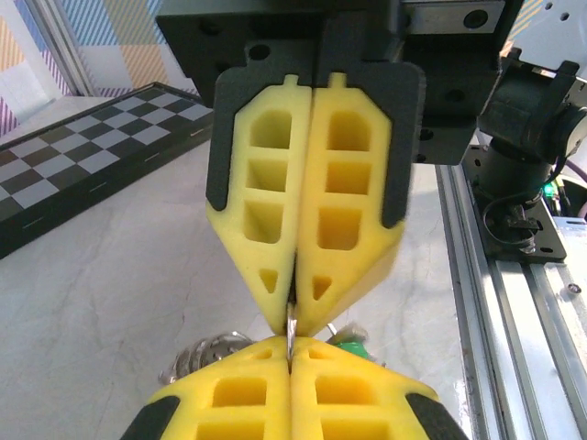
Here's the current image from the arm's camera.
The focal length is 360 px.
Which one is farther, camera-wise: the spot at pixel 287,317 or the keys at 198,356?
The keys at 198,356.
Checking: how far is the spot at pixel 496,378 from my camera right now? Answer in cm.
26.8 centimeters.
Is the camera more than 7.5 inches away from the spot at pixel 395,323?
Yes.
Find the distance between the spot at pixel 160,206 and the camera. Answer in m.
0.441 meters.
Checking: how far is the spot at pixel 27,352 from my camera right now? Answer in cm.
30.6 centimeters.
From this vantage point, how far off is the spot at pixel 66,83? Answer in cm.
75.7 centimeters.
